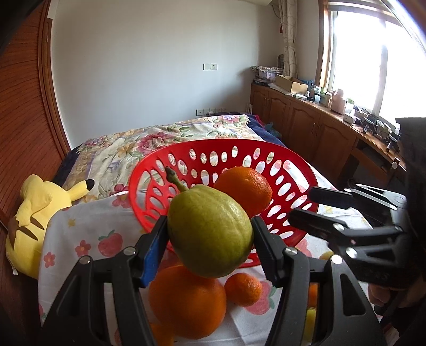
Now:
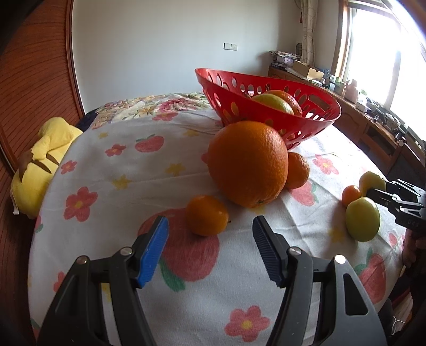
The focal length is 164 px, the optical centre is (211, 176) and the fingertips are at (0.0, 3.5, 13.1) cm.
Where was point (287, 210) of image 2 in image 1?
[234, 323]
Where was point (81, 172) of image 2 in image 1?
[60, 269]
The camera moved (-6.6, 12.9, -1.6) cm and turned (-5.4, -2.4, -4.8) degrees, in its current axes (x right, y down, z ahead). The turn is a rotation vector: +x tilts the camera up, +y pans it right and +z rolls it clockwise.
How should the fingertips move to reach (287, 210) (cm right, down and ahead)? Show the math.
Same point in image 1: (234, 323)
Lens distortion: too large to triangulate
Depth ≈ 16.9 cm
Right of the camera ≈ 8.6 cm
Down from the camera ≈ 3.8 cm
From the fingertips = (right, down, depth) - fingertips = (8.6, 3.8, 16.9) - (0.0, 3.5, 13.1) = (8.6, 0.3, 3.8) cm
Would the fingertips close on that exact spot? no
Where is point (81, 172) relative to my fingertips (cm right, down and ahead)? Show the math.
Same point in image 1: (60, 269)
Lens distortion: too large to triangulate
Depth ≈ 18.8 cm
Right of the camera ≈ -19.5 cm
Down from the camera ≈ -0.6 cm
From the fingertips = (right, down, depth) - fingertips = (-19.5, -0.6, 18.8) - (0.0, 3.5, 13.1) = (-19.5, -4.1, 5.7) cm
Would the fingertips close on that exact spot? no
